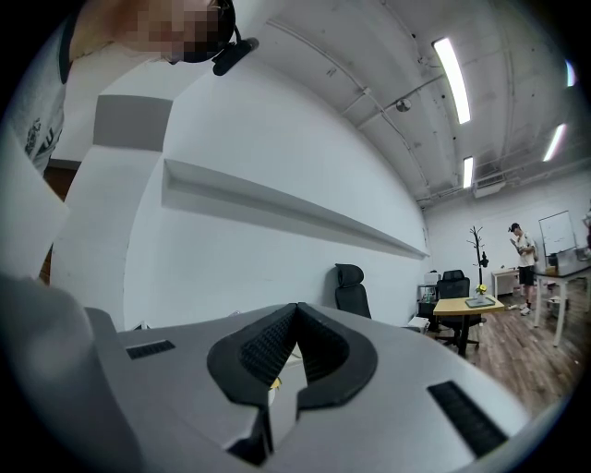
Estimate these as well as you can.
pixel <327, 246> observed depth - 1028 millimeters.
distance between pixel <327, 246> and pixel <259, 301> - 614 millimeters.
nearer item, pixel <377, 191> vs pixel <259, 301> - Pixel <259, 301>.
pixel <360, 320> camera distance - 79 millimeters.
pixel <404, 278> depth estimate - 2002 millimeters.
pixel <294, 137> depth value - 837 millimeters.
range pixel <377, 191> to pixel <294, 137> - 1152 millimeters.
